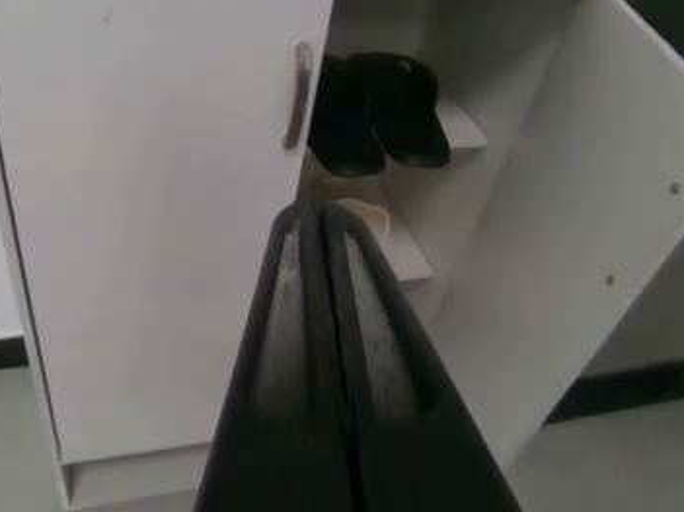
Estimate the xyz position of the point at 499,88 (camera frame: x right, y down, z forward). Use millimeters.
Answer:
(155, -168, 661)

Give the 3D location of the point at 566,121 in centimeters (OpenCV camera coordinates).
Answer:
(19.3, -11.8, 58.2)

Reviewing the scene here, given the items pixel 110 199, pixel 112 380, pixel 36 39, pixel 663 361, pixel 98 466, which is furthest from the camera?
pixel 663 361

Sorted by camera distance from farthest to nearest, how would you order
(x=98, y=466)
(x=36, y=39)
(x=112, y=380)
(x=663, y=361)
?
(x=663, y=361) > (x=98, y=466) > (x=112, y=380) > (x=36, y=39)

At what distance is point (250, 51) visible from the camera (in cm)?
44.0

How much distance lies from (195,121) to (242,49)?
2.52 inches

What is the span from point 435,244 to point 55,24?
53.6 centimetres

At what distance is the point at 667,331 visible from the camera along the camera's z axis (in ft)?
3.269

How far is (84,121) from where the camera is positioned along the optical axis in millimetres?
430

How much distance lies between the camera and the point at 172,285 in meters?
0.571

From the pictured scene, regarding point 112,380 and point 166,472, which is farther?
point 166,472

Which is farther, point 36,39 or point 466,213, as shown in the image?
point 466,213

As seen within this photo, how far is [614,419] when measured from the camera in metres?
1.167

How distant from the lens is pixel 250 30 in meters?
0.429

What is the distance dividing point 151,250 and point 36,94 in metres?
0.170

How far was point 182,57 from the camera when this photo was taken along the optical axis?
1.391ft

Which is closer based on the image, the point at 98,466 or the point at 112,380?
the point at 112,380

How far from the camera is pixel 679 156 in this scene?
0.482m

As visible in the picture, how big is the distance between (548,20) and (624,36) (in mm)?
88

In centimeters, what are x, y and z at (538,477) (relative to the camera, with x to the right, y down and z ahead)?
(30.5, 35.0, 105.2)

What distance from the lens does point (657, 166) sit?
501 mm

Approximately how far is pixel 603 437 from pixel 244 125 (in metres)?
0.923

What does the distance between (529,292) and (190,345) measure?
34.2cm
